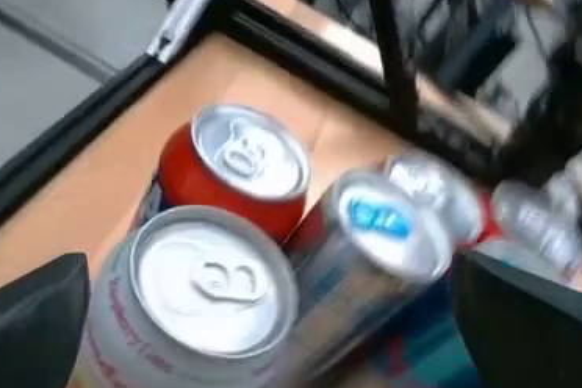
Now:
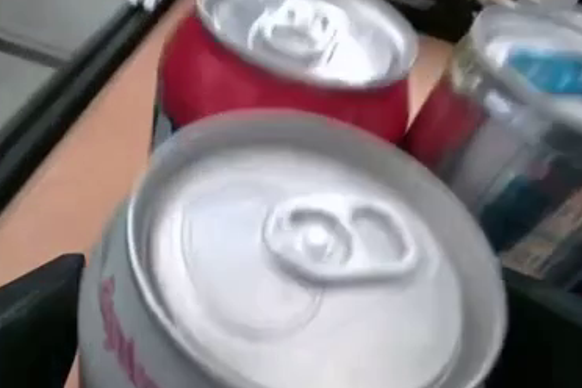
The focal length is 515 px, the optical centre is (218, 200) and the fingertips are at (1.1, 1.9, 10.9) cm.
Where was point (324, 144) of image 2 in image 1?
[235, 235]
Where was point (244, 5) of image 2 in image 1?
[218, 131]
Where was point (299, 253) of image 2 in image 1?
[206, 283]
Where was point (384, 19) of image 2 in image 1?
[302, 153]
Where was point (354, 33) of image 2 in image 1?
[281, 159]
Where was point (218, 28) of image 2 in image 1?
[200, 146]
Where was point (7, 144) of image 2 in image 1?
[35, 156]
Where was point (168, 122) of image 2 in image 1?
[159, 190]
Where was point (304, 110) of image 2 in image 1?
[234, 211]
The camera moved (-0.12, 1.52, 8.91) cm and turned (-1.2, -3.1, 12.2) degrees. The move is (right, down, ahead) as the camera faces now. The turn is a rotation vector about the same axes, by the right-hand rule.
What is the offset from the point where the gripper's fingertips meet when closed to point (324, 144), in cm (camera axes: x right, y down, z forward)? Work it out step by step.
Same point in image 1: (235, 235)
Lens distortion: small
Without the rotation = (235, 235) rotated by (1.2, 3.1, -12.2) degrees = (269, 217)
Parallax in y = 217 - 144 = 73 px
Pixels from centre = 217 - 200 = 17 px
Depth = (focal length * move down - pixels from centre * move ahead) / parallax = (515 * 1.52 - 17 * 8.91) / 73 = (782.8 - 151.47) / 73 = 631.33 / 73 = 8.6 cm
Right of the camera = (x - centre x) * depth / focal length = (324 - 218) * 8.6 / 515 = 1.8 cm
Down from the camera = (y - centre y) * depth / focal length = (144 - 200) * 8.6 / 515 = -0.9 cm
Offset = (right, down, depth) - fingertips = (1.8, -0.9, 8.6) - (1.1, 1.9, 10.9) = (0.7, -2.8, -2.3) cm
Between the fingers? no
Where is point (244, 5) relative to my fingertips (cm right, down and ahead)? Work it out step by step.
Same point in image 1: (218, 131)
Lens distortion: small
Without the rotation = (218, 131) rotated by (1.2, 3.1, -12.2) degrees = (230, 119)
Parallax in y = 119 - 5 = 114 px
Pixels from centre = 119 - 200 = -81 px
Depth = (focal length * move down - pixels from centre * move ahead) / parallax = (515 * 1.52 - (-81) * 8.91) / 114 = (782.8 - (-721.71)) / 114 = 1504.51 / 114 = 13.2 cm
Right of the camera = (x - centre x) * depth / focal length = (244 - 218) * 13.2 / 515 = 0.7 cm
Down from the camera = (y - centre y) * depth / focal length = (5 - 200) * 13.2 / 515 = -5.0 cm
Offset = (right, down, depth) - fingertips = (0.7, -5.0, 13.2) - (1.1, 1.9, 10.9) = (-0.4, -6.9, 2.3) cm
Between the fingers? no
